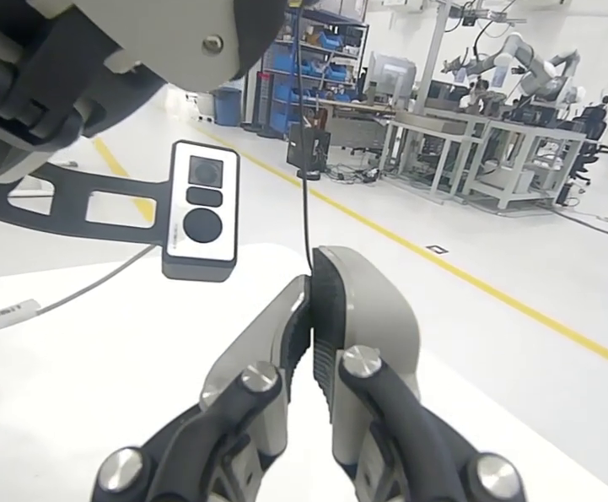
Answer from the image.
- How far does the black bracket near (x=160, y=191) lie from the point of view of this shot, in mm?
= 185
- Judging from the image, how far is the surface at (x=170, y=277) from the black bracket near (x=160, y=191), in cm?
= 4.3
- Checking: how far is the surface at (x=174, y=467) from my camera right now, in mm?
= 64
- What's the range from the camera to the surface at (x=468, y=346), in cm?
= 162.5
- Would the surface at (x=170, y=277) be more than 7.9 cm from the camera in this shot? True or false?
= True
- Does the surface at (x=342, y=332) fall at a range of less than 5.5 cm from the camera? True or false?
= False
